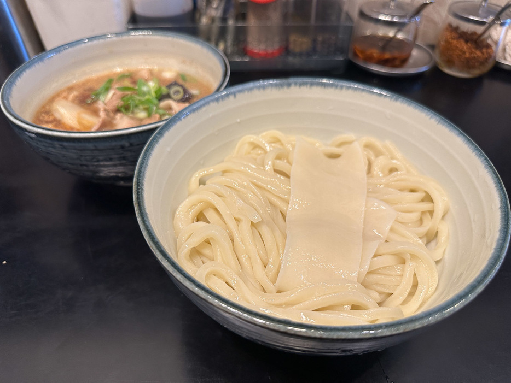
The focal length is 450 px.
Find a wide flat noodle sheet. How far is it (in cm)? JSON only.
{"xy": [324, 217], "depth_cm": 25.7}
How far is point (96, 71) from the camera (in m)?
0.37
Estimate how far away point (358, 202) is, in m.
0.26
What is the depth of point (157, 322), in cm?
25.9
